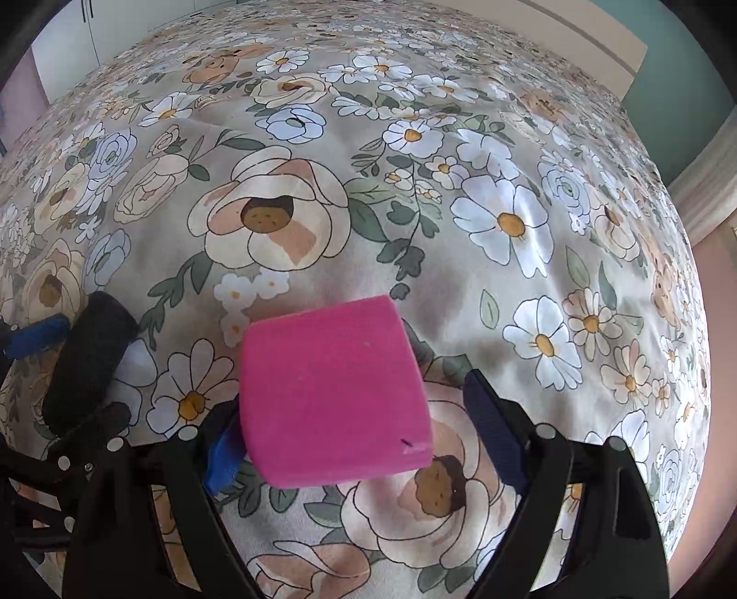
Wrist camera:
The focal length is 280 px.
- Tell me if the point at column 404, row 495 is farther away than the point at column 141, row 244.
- No
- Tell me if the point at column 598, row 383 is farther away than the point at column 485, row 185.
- No
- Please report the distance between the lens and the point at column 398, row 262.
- The camera sees the point at column 398, row 262 at a depth of 0.140 metres.
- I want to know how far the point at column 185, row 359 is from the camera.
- The camera is separated from the point at column 185, row 359 by 0.112 metres.
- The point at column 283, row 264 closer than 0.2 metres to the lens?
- Yes
